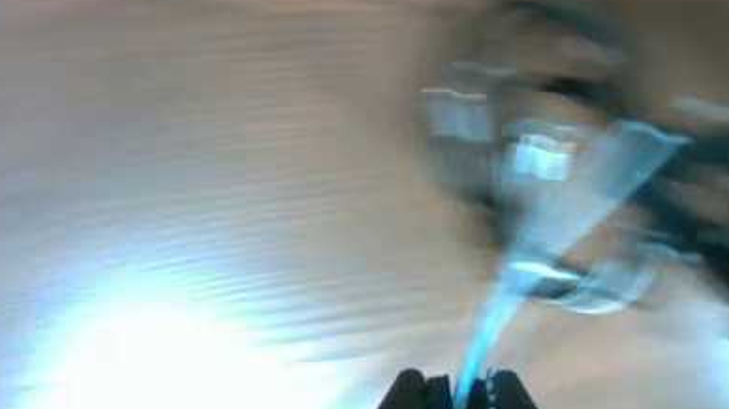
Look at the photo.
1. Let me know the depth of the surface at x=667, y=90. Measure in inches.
15.2 inches
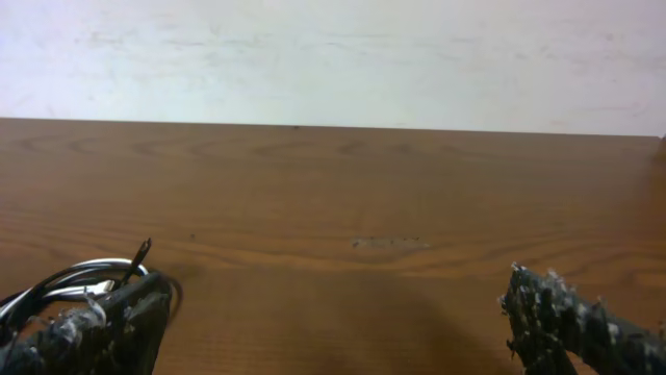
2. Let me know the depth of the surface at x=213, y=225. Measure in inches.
14.9 inches
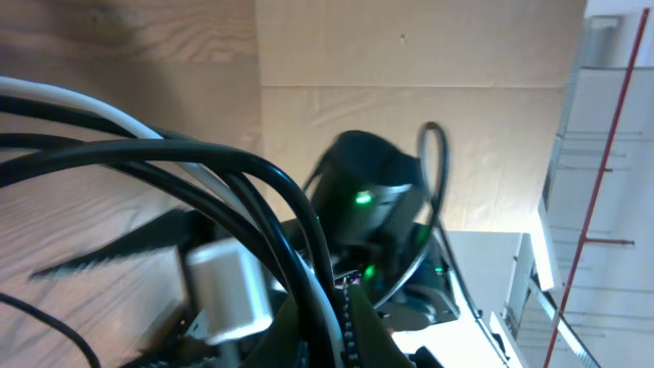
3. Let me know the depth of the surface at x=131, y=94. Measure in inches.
15.7 inches
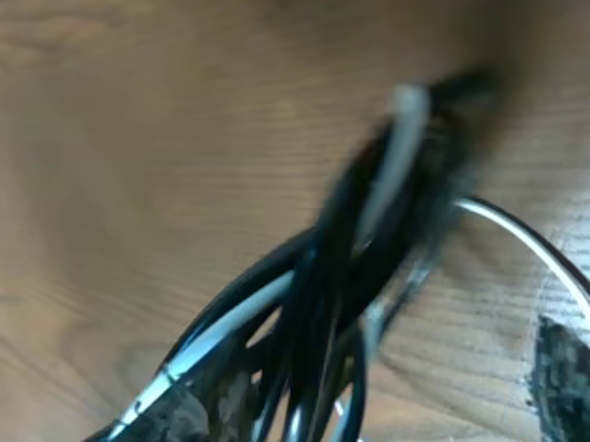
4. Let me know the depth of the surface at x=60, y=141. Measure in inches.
16.3 inches
